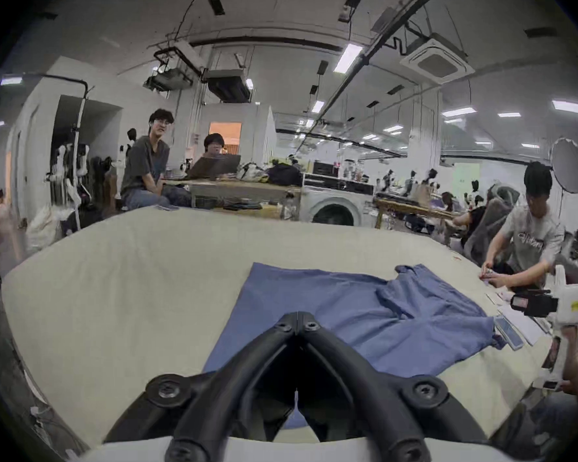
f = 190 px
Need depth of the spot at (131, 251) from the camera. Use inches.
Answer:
approx. 17.7 in
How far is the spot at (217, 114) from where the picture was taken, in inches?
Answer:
approx. 203.8 in
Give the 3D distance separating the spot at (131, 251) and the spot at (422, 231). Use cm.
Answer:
approx. 473.4 cm
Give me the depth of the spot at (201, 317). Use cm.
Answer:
approx. 29.7 cm
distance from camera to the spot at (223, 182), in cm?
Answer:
approx. 119.4 cm
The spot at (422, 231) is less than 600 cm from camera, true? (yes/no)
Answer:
yes
